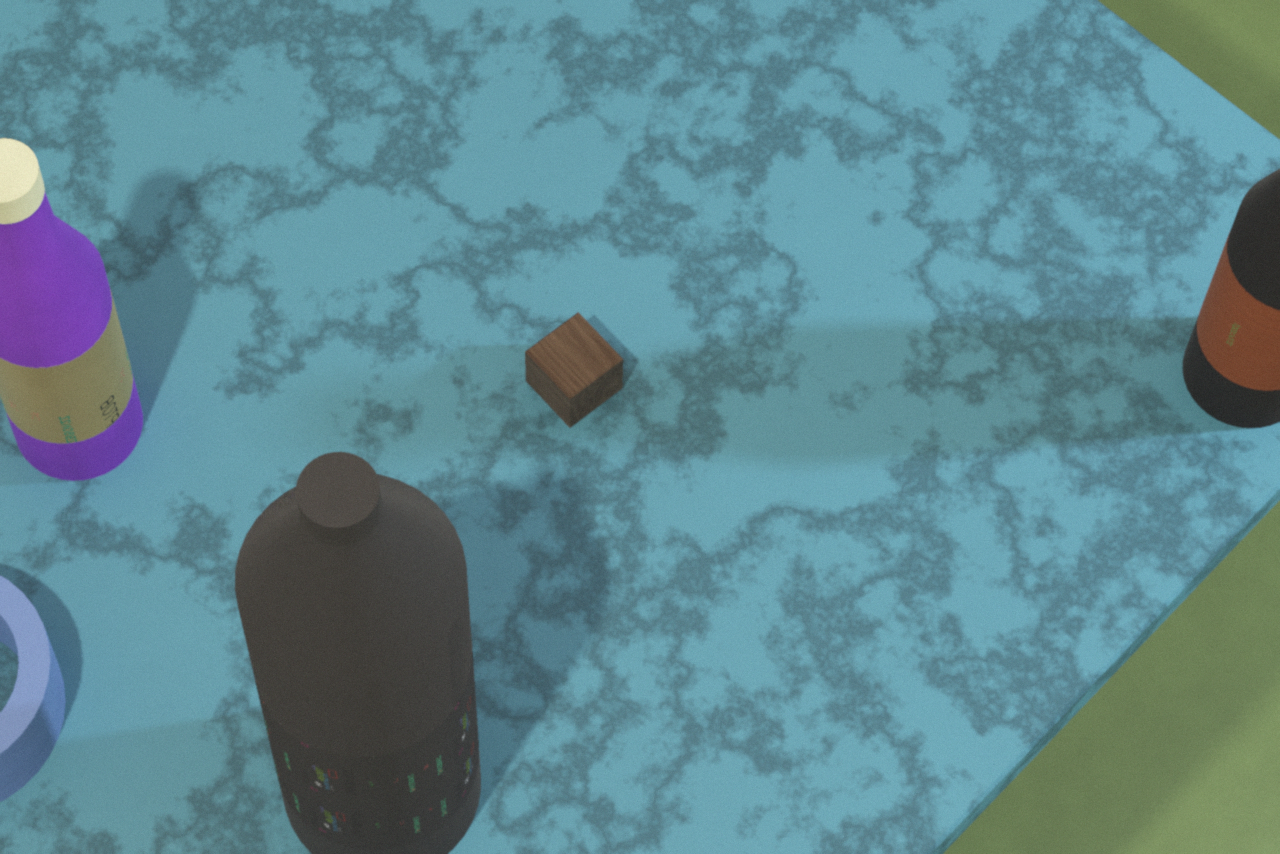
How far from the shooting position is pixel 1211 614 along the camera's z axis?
2.307 m

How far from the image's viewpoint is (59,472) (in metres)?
1.486

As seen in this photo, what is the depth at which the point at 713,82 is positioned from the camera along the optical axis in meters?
1.595

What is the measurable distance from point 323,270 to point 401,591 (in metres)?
0.387

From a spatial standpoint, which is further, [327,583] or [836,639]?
[836,639]

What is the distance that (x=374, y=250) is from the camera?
154.9cm

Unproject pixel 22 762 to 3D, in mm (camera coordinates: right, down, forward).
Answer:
(-270, 147, 1408)

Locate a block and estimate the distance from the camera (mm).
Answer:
(574, 369), 1487 mm

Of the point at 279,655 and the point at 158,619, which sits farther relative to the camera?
the point at 158,619

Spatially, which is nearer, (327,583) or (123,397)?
(327,583)

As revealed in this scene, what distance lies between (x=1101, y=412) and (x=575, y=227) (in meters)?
0.267

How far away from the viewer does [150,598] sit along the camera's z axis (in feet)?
4.815

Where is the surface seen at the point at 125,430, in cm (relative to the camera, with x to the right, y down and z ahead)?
(-23.6, 0.2, 147.8)

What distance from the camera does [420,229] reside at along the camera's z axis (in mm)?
1555

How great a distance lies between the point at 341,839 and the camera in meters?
1.369

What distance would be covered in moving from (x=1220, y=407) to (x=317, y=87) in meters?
0.466

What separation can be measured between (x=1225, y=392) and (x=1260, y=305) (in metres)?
0.085

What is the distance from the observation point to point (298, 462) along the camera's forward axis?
149.9 cm
